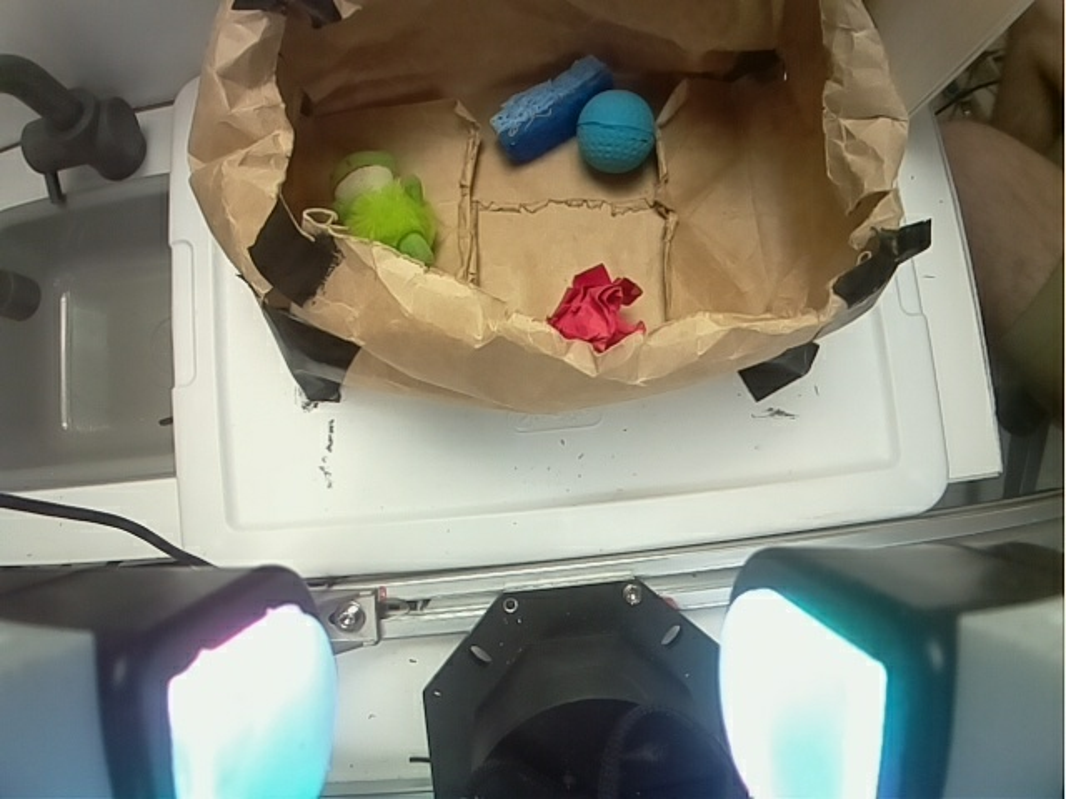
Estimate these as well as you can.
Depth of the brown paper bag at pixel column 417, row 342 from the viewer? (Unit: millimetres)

Approximately 180 mm

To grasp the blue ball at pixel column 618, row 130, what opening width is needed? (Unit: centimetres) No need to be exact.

Approximately 4 cm

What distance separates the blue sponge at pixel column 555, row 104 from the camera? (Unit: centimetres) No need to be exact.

Approximately 28 cm

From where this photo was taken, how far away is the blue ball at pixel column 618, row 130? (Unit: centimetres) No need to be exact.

Approximately 26 cm

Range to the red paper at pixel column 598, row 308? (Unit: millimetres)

Approximately 257 mm

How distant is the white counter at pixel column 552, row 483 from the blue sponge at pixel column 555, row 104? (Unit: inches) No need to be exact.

Approximately 8 in

